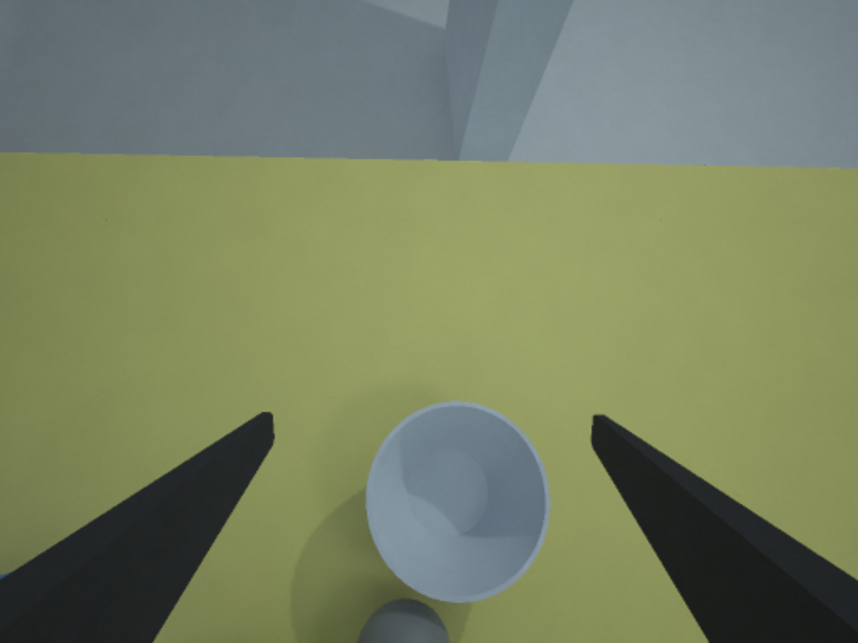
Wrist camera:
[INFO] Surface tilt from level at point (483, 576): 66°
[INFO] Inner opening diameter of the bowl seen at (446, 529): 13 centimetres
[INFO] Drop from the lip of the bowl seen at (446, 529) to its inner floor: 6 centimetres
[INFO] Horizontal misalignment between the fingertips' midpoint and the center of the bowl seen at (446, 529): 5 centimetres
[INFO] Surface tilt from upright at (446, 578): 25°
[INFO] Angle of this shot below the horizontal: 70°
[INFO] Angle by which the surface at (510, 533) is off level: 62°
